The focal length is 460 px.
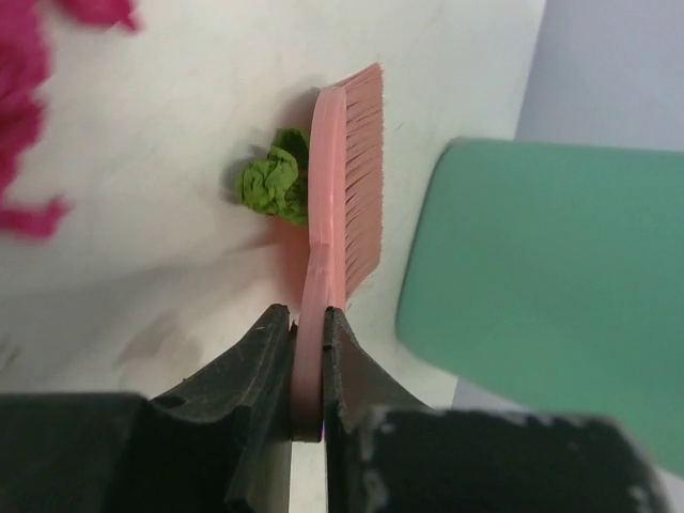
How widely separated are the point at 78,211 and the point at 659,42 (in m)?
0.586

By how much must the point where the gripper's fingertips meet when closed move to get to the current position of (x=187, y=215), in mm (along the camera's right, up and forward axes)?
(-42, 33, 10)

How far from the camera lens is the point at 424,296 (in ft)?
1.107

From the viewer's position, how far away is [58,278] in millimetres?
126

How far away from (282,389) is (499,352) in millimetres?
250

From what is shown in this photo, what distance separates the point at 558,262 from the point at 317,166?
188 mm

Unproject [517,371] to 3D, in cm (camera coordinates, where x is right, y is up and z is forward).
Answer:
(11.5, -7.6, 30.7)

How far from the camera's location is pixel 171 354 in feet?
0.552

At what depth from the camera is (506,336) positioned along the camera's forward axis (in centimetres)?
30.6

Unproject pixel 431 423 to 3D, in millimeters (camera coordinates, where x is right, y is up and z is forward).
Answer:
(6, -12, 32)

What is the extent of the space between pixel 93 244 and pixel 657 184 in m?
0.291

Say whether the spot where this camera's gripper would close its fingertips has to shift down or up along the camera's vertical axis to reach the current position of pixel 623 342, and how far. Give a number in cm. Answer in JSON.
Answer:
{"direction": "down", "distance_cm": 3.0}

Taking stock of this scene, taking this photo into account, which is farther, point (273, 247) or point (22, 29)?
point (273, 247)

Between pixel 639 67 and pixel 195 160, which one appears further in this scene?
pixel 639 67

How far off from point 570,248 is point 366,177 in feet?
0.493

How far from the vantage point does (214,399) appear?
0.073 m

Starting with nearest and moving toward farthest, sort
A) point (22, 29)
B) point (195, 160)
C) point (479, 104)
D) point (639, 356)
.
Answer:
point (22, 29), point (195, 160), point (639, 356), point (479, 104)

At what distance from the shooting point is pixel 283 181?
0.170 m

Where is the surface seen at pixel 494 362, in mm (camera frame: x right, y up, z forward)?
(103, -72, 316)

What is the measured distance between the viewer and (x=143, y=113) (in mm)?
135

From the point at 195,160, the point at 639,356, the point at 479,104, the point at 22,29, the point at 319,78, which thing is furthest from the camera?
the point at 479,104

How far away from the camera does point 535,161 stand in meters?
0.310

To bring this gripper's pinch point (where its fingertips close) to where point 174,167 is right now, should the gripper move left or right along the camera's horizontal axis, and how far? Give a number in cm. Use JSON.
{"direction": "left", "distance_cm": 4.3}

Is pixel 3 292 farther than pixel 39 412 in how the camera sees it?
Yes

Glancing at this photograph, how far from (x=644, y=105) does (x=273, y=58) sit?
0.488m

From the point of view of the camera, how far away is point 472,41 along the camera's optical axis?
1.094 ft

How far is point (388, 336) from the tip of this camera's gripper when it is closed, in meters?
0.201
